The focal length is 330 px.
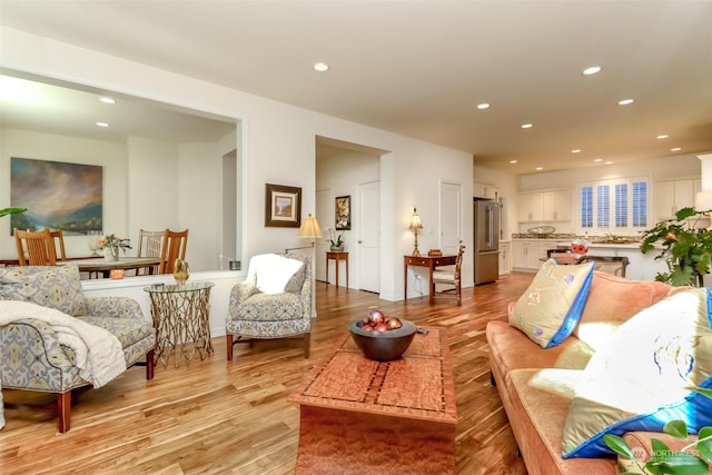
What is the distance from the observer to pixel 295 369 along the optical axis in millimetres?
2650

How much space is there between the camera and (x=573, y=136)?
535cm

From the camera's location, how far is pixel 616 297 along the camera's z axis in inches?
67.4

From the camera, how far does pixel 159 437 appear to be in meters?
1.78

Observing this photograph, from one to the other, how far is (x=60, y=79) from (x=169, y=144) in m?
2.89

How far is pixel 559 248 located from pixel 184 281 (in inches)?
258

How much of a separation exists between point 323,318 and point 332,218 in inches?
121

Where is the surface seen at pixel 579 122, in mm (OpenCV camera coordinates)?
(3153, -1620, 4684)

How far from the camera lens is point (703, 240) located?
7.83 feet

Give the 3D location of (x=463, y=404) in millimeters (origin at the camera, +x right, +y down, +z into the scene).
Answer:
(684, 1063, 2111)

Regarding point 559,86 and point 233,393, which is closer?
point 233,393

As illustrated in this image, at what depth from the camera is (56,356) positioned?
178cm

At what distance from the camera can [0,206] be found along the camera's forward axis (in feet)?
14.6

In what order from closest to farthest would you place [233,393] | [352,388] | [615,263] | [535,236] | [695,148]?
[352,388], [233,393], [615,263], [695,148], [535,236]

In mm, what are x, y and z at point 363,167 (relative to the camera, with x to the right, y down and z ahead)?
(135, -1304, 6164)

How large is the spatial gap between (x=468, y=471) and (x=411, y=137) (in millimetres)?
4786

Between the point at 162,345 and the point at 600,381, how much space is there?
3043 millimetres

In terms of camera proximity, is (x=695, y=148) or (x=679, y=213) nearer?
(x=679, y=213)

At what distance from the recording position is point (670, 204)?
6766 mm

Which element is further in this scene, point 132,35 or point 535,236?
point 535,236

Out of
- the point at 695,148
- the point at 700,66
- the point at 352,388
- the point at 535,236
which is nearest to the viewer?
the point at 352,388

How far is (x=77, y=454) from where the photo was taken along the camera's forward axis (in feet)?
5.39

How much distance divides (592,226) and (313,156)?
7227mm
